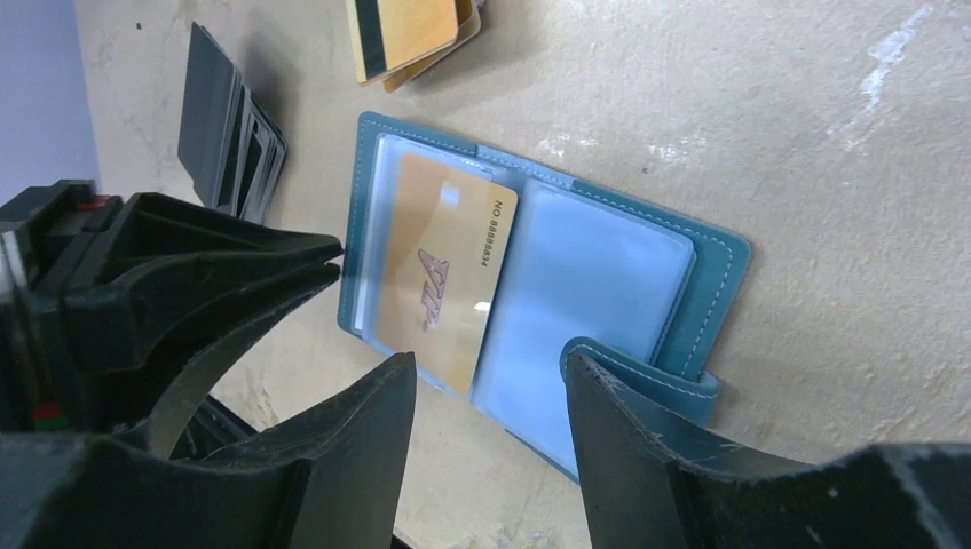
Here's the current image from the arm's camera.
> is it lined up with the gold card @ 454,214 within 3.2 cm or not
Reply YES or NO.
YES
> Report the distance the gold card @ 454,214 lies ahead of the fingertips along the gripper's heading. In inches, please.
2.4 in
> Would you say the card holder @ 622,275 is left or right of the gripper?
right
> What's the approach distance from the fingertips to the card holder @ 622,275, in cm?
2.2 cm
